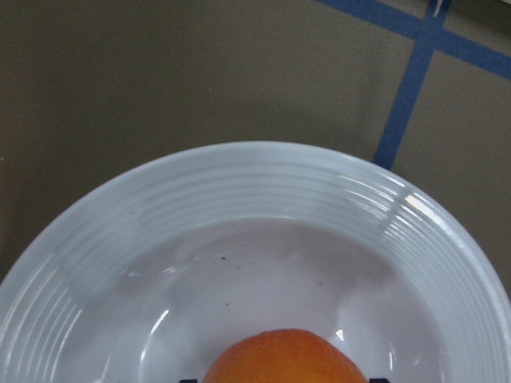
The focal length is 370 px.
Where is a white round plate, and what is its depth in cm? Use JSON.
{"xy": [215, 245], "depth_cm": 14.8}
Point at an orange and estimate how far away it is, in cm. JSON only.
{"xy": [291, 355], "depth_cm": 12.7}
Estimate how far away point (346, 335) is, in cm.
16.2
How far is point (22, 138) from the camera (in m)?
0.156
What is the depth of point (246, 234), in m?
0.147
